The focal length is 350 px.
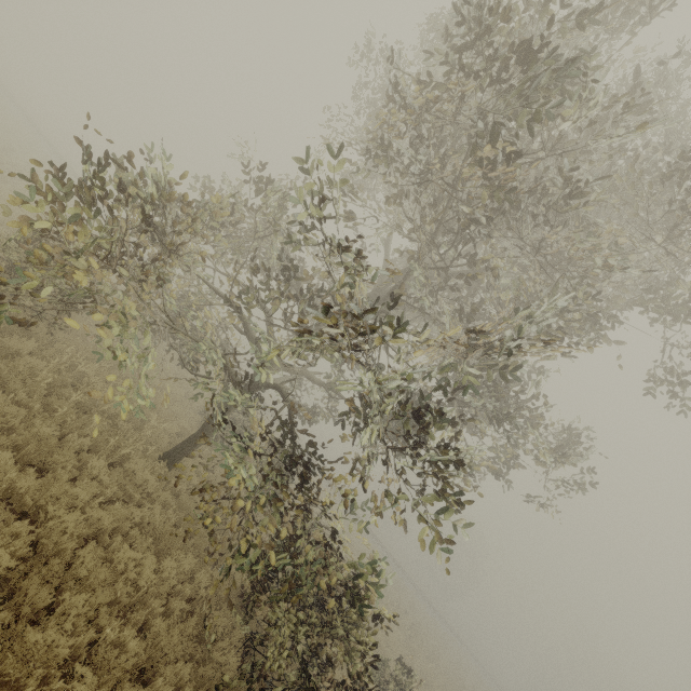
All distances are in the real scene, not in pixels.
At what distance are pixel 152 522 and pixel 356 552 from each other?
21.0 metres

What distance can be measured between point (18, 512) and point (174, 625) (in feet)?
11.1

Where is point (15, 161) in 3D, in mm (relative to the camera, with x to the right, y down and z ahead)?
(-18333, -10232, 19203)

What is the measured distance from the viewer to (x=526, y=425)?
9.82m

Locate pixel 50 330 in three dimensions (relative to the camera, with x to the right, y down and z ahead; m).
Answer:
(-8.21, -0.41, 9.61)

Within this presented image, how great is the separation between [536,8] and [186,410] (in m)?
16.3

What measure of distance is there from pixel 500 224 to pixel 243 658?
32.3 feet

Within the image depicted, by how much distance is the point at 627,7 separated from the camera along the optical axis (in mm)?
6031

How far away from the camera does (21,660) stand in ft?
14.1

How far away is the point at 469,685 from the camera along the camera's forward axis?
90.0 ft

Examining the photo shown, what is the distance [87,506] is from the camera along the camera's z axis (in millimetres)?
6496

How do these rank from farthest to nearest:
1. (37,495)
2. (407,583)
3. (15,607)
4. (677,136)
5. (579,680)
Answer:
1. (579,680)
2. (407,583)
3. (677,136)
4. (37,495)
5. (15,607)

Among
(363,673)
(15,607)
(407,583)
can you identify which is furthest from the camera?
(407,583)

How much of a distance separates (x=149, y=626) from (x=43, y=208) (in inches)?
285

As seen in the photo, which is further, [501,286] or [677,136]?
[677,136]

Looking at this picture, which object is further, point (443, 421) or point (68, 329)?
point (68, 329)

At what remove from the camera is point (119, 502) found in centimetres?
806

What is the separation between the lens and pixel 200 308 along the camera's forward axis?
37.5ft

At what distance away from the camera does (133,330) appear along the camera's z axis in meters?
6.33

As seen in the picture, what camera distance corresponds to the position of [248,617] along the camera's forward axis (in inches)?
326

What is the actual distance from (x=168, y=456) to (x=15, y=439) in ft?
13.2
